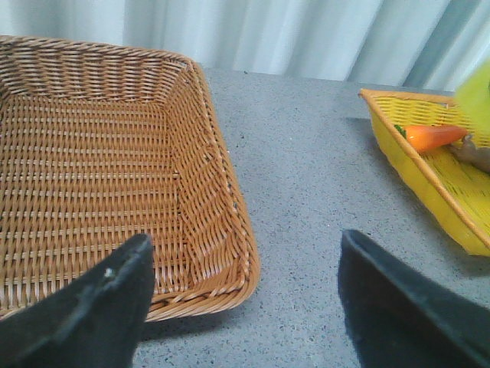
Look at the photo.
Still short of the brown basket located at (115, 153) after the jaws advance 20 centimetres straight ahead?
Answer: Yep
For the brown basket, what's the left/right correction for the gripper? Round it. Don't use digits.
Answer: Left: thirteen centimetres
